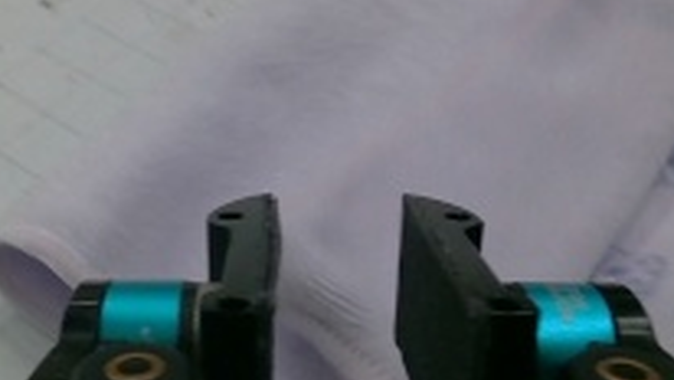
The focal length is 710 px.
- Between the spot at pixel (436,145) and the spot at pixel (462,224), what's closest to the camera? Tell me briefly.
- The spot at pixel (462,224) is nearer.
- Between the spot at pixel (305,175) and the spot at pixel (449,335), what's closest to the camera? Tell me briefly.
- The spot at pixel (449,335) is nearer.
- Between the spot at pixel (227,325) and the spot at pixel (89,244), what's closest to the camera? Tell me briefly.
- The spot at pixel (227,325) is nearer.
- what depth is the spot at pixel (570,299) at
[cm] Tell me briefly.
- I'd say 8.4 centimeters.
